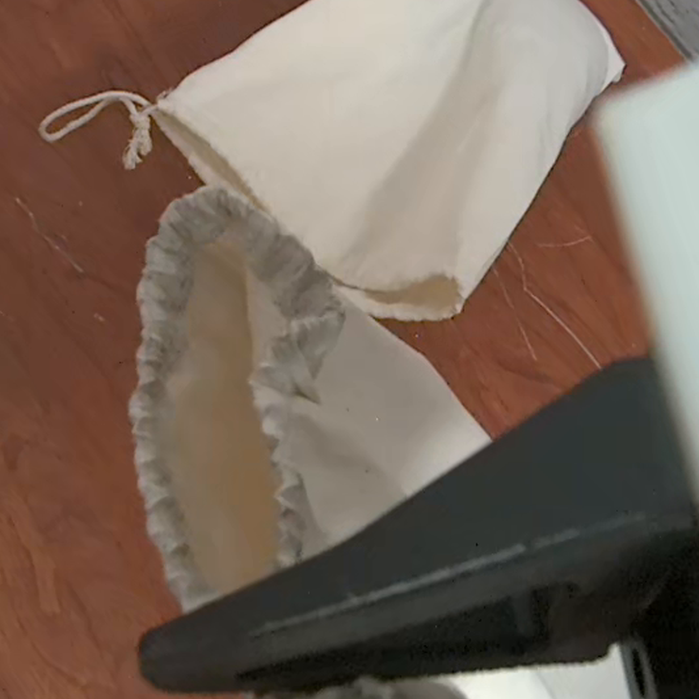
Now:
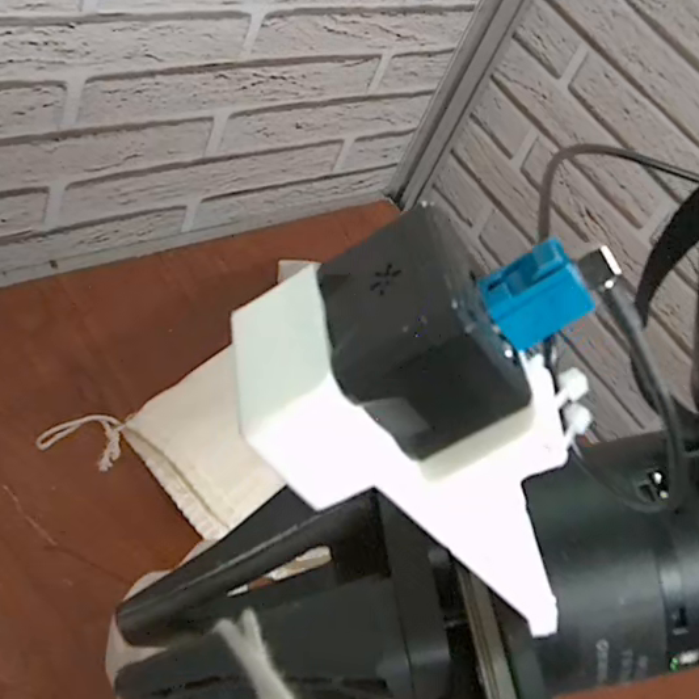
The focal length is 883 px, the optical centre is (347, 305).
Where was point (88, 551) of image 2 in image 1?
[122, 279]
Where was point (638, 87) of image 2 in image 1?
out of view
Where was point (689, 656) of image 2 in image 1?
moved
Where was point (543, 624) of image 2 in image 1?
moved
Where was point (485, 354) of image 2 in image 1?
moved
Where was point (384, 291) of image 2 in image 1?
moved
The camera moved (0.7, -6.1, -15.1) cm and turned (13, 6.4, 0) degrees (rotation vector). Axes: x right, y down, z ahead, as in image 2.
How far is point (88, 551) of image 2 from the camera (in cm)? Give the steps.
Same point in image 1: (122, 279)
Lens distortion: small, but non-square pixels can throw off triangulation
Depth by eye: about 57.1 cm
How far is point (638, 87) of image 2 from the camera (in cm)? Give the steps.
Same point in image 1: out of view, so can't triangulate
Depth by eye: about 77.9 cm
